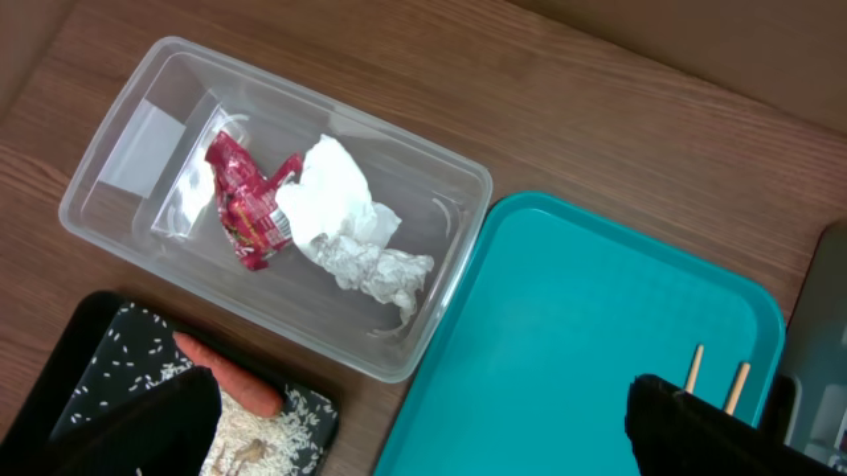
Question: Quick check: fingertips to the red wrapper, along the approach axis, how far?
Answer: The along-axis distance from the fingertips to the red wrapper works out to 30.4cm.

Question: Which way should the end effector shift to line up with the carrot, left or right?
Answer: To reach the carrot, the hand has to go left.

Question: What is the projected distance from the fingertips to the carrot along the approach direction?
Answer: For the fingertips to be even with the carrot, the arm must advance 22.4cm.

